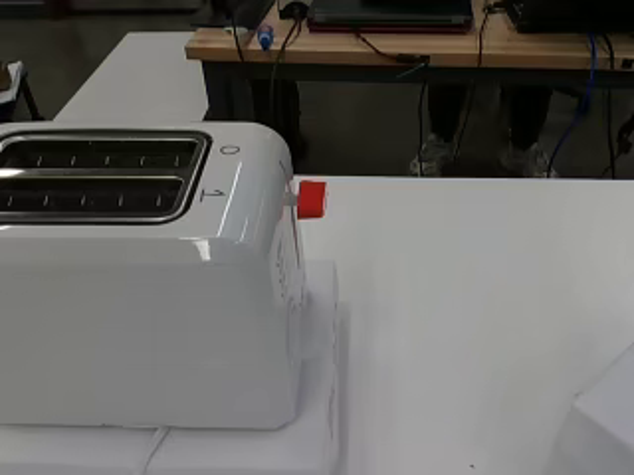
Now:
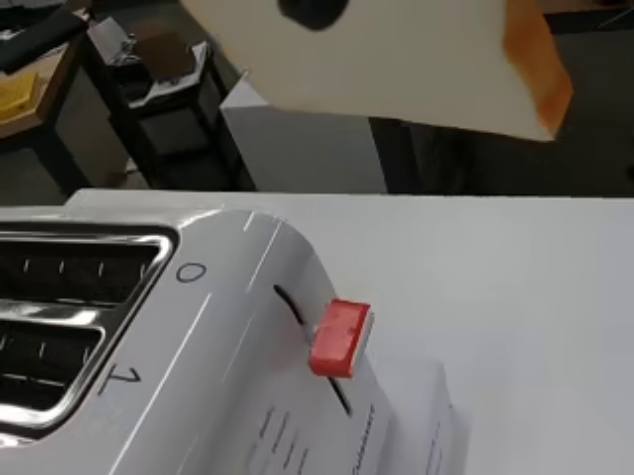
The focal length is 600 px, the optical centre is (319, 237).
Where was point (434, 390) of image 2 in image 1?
[333, 275]
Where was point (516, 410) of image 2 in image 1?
[378, 295]
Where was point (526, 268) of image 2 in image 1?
[374, 216]
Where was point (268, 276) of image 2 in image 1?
[275, 154]
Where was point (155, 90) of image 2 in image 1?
out of view
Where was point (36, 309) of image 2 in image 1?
[120, 171]
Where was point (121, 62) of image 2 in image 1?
out of view
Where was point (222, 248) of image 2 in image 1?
[245, 139]
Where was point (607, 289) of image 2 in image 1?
[425, 226]
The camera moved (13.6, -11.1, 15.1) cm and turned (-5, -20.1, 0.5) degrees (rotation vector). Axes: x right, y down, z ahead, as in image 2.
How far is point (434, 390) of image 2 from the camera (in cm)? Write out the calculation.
In image 1: (333, 275)
Lens distortion: small
Corrected for the turn = (333, 275) rotated by (5, 20.1, -0.5) degrees = (555, 222)
Parallax in y = 222 − 390 = -168 px
Pixels from centre = 222 − 237 = -15 px
Depth = (focal length × move down − pixels from centre × move ahead) ÷ parallax = (600 × (-11.1) − (-15) × 15.1) ÷ (-168) = (-6660 − (-226.5)) ÷ (-168) = -6433.5 ÷ (-168) = 38.3 cm
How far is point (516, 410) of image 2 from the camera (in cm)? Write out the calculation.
In image 1: (378, 295)
Lens distortion: small
Corrected for the turn = (378, 295) rotated by (5, 20.1, -0.5) degrees = (608, 244)
Parallax in y = 244 − 410 = -166 px
Pixels from centre = 244 − 237 = 7 px
Depth = (focal length × move down − pixels from centre × move ahead) ÷ parallax = (600 × (-11.1) − 7 × 15.1) ÷ (-166) = (-6660 − 105.7) ÷ (-166) = -6765.7 ÷ (-166) = 40.8 cm
